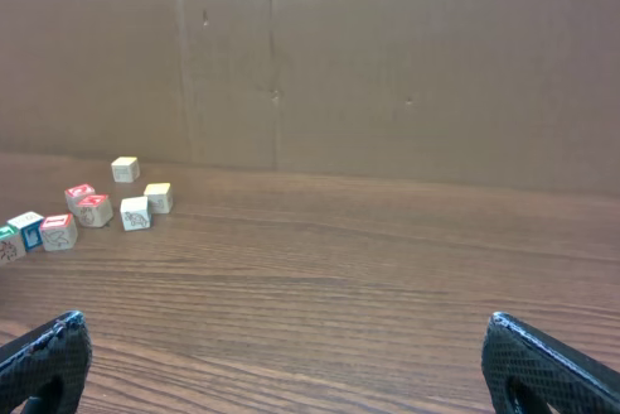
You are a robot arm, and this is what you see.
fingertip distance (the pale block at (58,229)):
0.438 metres
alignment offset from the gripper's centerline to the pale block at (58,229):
left 0.253 metres / down 0.162 metres
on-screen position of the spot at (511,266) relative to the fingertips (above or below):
above
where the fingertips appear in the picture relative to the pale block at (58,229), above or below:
below
